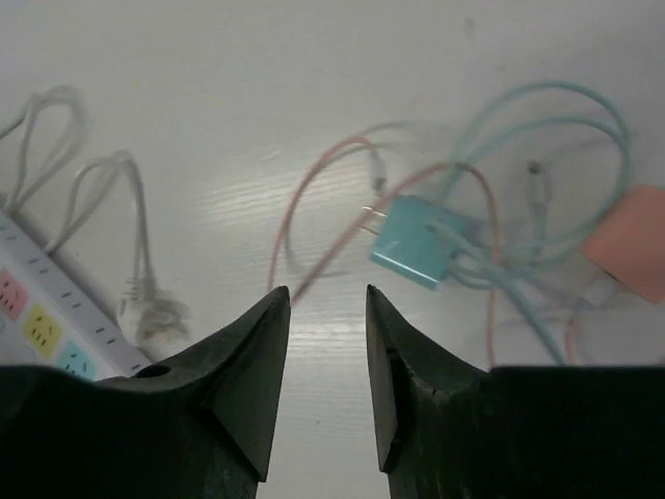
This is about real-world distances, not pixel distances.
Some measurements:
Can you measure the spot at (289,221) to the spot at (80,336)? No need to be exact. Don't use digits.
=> nineteen centimetres
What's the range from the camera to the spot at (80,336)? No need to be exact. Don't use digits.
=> thirty-one centimetres
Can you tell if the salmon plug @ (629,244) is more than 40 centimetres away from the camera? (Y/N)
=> N
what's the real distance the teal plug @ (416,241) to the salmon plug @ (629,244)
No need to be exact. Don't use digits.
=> ten centimetres
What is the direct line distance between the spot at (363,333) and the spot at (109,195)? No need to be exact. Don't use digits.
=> twenty-three centimetres
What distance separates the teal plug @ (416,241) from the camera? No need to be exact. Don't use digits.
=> twenty-three centimetres
